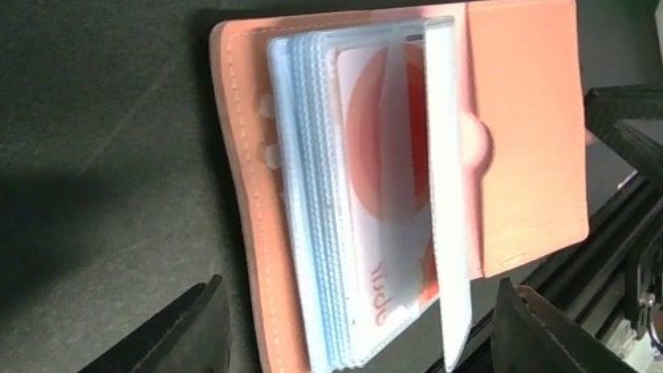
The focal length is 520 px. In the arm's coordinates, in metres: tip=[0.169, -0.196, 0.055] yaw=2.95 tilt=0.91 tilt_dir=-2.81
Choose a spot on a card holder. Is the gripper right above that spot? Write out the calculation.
Card holder: at (521, 126)
Going straight down, the gripper lands at: (214, 257)
Offset right in the picture ≈ 0.113 m
Offset up in the picture ≈ 0.031 m
Picture right, in the arm's axes = (cos(yaw), sin(yaw)) = (cos(2.95), sin(2.95)) = (-0.982, 0.190)
Picture up, in the arm's axes = (-sin(yaw), cos(yaw)) = (-0.190, -0.982)
Move = offset right · picture right + offset up · picture up = 0.113 · (-0.982, 0.190) + 0.031 · (-0.190, -0.982) = (-0.117, -0.009) m
Target = tip + move = (0.169, -0.196) + (-0.117, -0.009) = (0.052, -0.205) m
Length of the move = √((-0.117)² + (-0.009)²) = 0.117 m
Lined up (within 0.02 m)? 0.117 ≥ 0.02, so no
